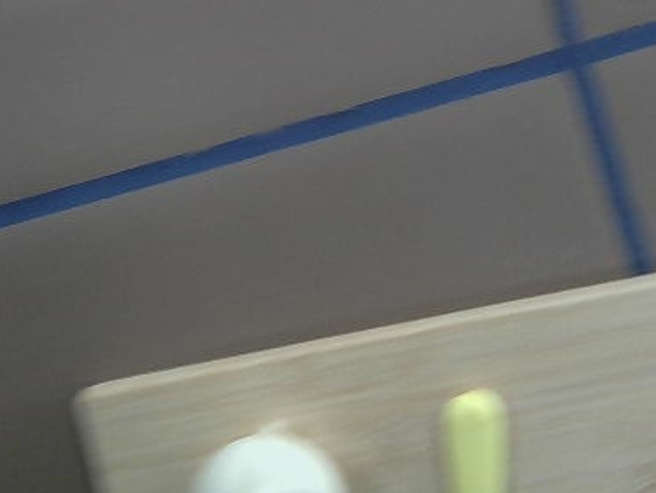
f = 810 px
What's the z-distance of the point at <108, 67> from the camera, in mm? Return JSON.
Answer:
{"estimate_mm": 360}
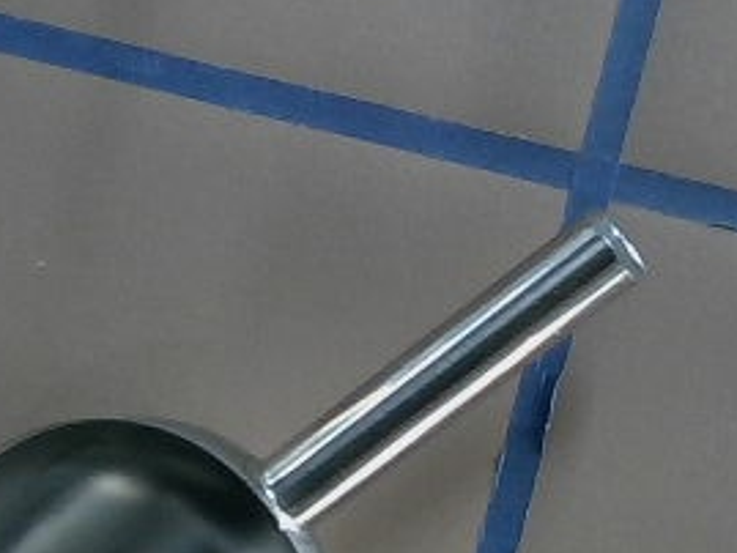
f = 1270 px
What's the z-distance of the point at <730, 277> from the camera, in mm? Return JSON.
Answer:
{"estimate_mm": 322}
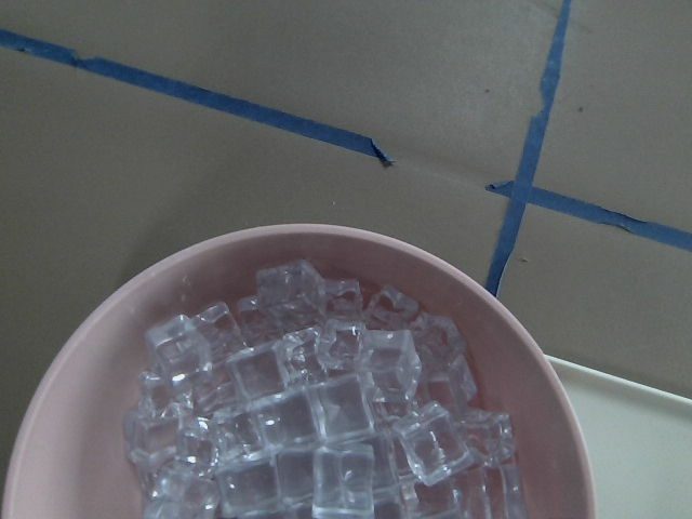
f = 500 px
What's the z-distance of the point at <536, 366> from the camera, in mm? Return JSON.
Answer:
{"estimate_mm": 179}
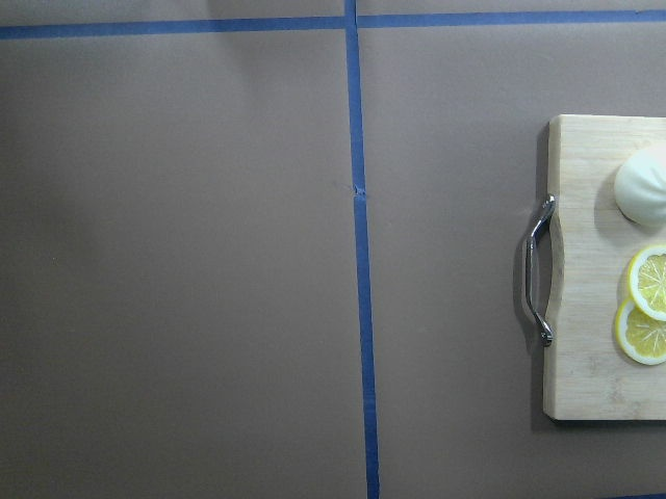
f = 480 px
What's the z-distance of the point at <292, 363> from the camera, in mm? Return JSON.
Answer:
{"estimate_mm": 384}
